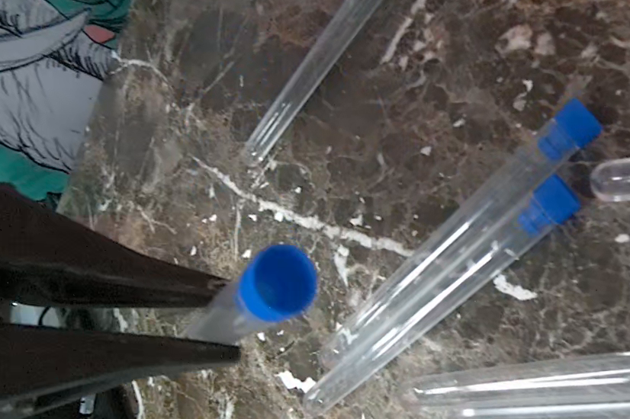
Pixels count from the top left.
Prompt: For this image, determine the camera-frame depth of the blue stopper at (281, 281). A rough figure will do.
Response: 0.11 metres.

